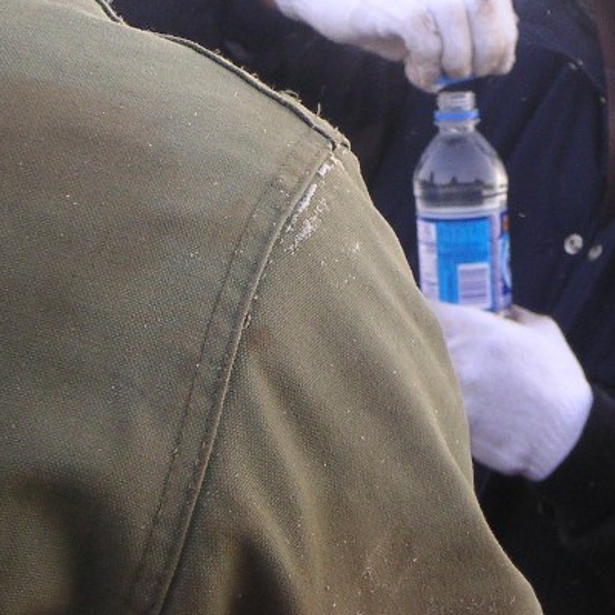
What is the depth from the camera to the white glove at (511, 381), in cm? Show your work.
Edges: (485, 311), (533, 481)
True span across the view ≈ 12.3 cm
Apparent span = √((533 - 485)² + (481 - 311)²) = 177 px
Focal length ≈ 2270 px
Depth = focal length × true span / apparent span = 2270 × 12.3 / 177 = 157.7 cm
